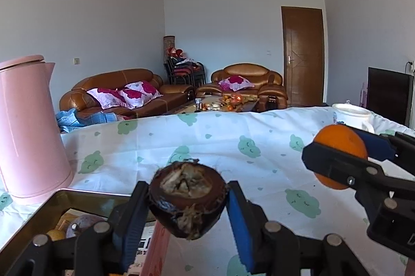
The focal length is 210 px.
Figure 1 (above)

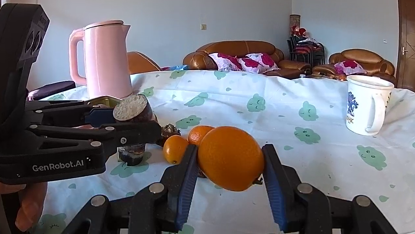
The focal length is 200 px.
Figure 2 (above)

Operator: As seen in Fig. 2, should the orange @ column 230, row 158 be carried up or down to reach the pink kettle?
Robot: Up.
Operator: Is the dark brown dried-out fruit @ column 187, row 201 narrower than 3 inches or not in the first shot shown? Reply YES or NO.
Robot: YES.
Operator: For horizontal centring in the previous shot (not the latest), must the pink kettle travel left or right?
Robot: Right.
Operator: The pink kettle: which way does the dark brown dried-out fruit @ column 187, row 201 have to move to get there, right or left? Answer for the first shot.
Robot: Left.
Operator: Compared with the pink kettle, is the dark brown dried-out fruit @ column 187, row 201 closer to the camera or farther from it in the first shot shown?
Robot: Closer.
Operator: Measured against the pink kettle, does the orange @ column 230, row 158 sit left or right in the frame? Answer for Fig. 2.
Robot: Right.
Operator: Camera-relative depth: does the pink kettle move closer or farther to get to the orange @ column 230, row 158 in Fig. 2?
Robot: Closer.
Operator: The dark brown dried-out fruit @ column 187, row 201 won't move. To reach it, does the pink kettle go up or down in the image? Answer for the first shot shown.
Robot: Down.
